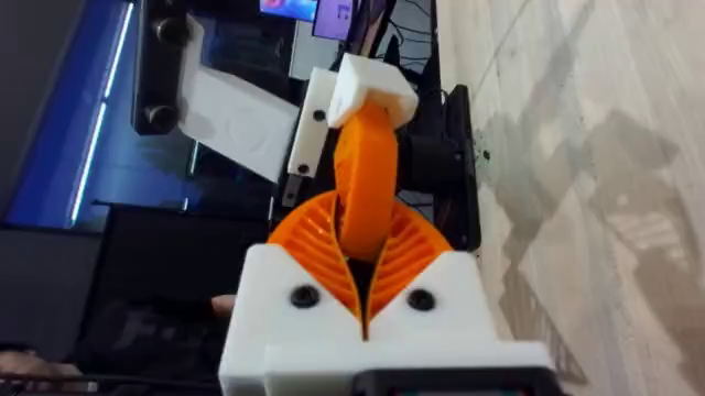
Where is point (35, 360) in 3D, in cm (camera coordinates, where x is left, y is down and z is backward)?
(61.3, 32.1, -76.7)

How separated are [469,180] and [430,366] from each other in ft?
1.108

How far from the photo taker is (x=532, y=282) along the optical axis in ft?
1.031

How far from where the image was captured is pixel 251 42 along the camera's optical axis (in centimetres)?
266.6

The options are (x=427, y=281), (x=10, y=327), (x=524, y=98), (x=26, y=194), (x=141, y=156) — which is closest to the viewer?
(x=427, y=281)

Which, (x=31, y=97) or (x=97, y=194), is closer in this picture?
(x=31, y=97)

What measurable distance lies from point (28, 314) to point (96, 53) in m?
1.837

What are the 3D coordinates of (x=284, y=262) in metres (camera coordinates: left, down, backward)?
(0.027, 0.026, -0.151)

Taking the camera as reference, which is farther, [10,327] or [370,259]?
[10,327]

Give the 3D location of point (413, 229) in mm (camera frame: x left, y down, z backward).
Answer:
(-24, 16, -175)

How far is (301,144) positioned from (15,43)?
255.6 cm

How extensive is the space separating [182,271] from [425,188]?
49.34 inches

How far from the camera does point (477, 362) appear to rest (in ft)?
0.347

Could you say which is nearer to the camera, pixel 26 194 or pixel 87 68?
pixel 26 194

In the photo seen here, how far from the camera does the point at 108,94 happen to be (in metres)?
2.656

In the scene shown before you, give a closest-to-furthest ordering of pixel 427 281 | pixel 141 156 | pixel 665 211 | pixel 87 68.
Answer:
pixel 427 281, pixel 665 211, pixel 87 68, pixel 141 156

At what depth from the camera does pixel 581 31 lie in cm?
29.6

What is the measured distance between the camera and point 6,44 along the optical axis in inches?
78.23

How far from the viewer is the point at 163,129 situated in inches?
11.98

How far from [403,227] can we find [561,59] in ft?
0.752

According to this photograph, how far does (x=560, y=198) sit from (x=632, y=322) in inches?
3.92

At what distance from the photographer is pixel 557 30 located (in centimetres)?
32.3

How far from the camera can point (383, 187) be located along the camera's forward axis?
7.01 inches
